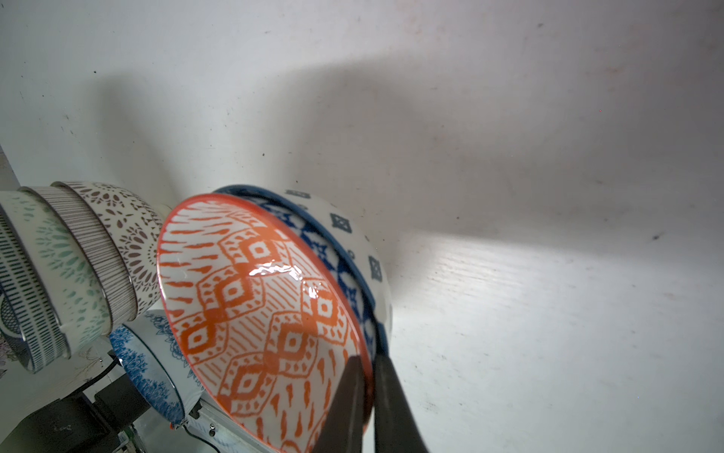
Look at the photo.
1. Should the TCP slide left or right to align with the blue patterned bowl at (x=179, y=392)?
I'm going with left.
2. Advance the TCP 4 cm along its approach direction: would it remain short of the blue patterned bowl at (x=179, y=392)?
yes
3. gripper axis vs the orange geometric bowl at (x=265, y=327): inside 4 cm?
no
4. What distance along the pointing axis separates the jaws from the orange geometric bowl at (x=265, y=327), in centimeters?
I'd say 4.7 cm.
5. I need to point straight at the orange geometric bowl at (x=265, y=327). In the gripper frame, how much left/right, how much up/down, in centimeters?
Move the gripper 6.0 cm to the left and 3.1 cm down.
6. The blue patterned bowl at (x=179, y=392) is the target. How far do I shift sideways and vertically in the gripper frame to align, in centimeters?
The in-plane displacement from the gripper axis to the blue patterned bowl at (x=179, y=392) amounts to 16.8 cm to the left and 14.1 cm down.
